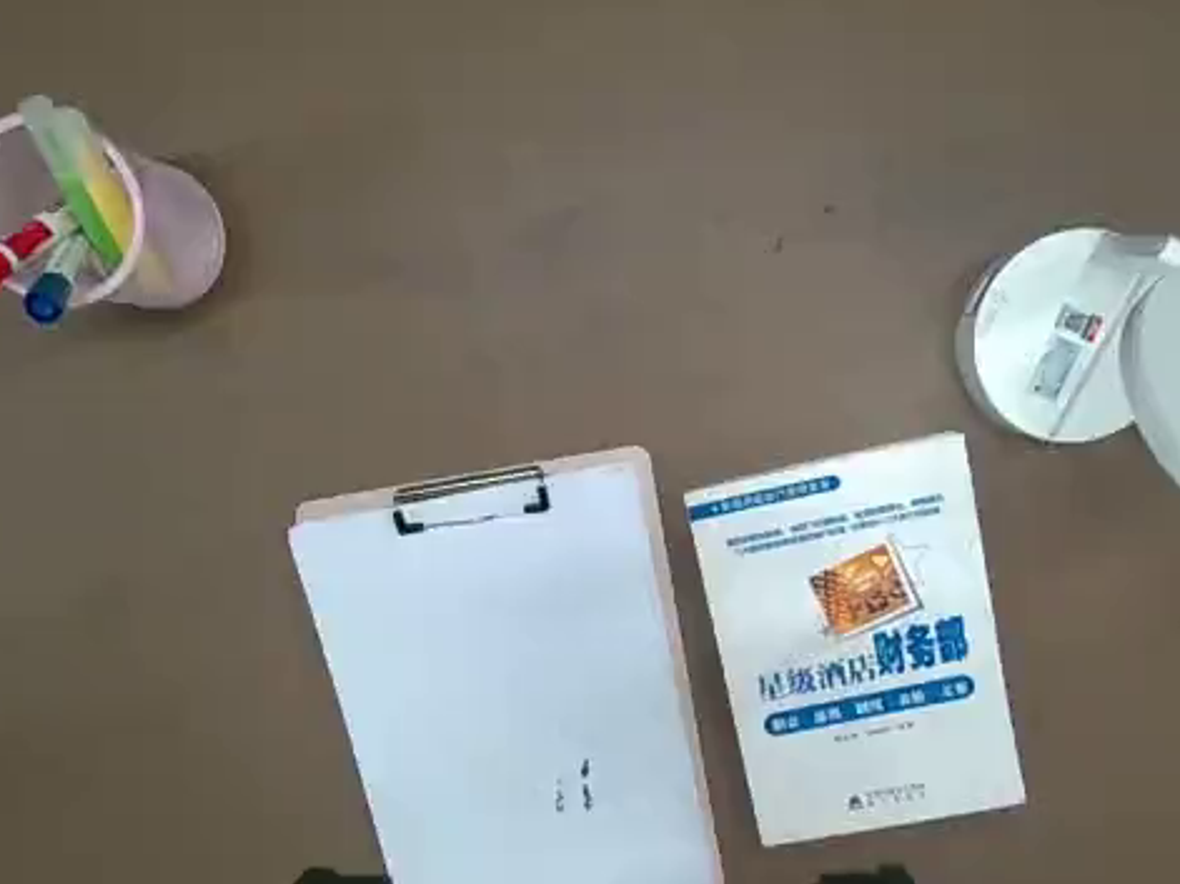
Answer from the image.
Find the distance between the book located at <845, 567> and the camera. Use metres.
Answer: 0.588 m
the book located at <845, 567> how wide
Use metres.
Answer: 0.167 m
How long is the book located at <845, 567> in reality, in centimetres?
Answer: 24.1 cm
